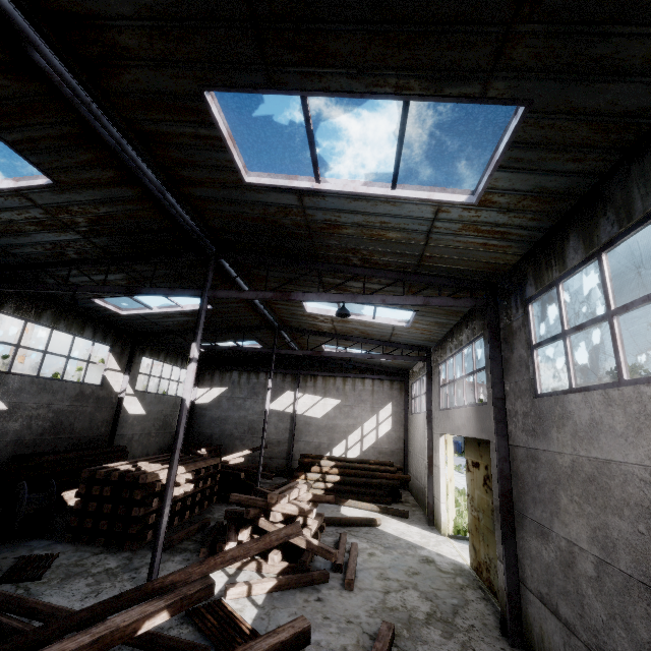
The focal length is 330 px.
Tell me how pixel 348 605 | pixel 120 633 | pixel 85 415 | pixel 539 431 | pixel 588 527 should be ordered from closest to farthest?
pixel 120 633
pixel 588 527
pixel 539 431
pixel 348 605
pixel 85 415

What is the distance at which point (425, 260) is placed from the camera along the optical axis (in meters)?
8.21

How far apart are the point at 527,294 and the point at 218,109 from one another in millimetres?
6860

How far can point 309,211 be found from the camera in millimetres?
7059

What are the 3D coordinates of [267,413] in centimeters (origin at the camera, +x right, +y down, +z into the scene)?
(-289, 434, 1606)

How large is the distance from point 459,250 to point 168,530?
12818mm

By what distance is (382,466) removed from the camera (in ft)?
61.3

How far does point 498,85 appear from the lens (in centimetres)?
393

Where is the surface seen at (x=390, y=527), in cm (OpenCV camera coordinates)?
(268, 837, 1350)

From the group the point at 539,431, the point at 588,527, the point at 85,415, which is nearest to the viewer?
the point at 588,527

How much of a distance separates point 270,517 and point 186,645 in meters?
4.79

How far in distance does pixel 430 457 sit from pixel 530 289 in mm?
10535

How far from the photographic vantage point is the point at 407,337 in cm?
1519

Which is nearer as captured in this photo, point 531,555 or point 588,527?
point 588,527

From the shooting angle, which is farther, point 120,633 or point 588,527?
point 588,527

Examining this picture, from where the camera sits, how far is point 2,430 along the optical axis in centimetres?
1159

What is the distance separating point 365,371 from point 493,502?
16.0 meters

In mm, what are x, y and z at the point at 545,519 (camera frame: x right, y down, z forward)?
(4014, 3532, 5934)

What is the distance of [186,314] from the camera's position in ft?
50.6

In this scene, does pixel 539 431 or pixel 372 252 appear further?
pixel 372 252

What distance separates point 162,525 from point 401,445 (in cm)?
1772

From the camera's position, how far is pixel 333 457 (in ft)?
63.1

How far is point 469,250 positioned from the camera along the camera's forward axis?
7426 mm
